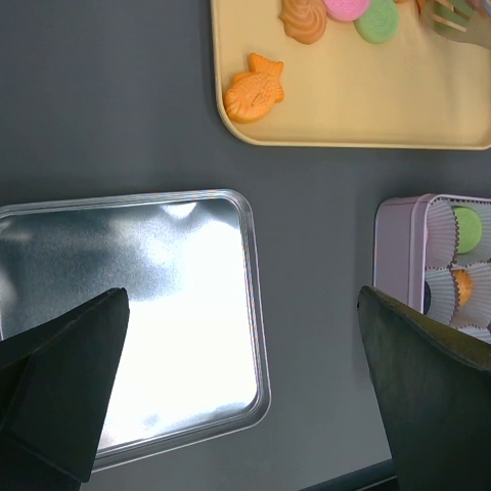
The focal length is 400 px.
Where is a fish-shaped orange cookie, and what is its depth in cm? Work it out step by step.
Pixel: (253, 92)
Edge pixels: (232, 80), (279, 101)
Apparent span = √((279 − 232)² + (101 − 80)²) = 51 px
True span ≈ 3.9 cm
Distance from the camera = focal length × true span ÷ apparent span = 400 × 3.9 ÷ 51 = 30.6 cm
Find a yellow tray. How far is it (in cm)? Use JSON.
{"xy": [419, 91], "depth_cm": 37.5}
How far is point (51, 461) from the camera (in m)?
0.091
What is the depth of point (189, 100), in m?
0.296
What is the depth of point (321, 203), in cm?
34.2
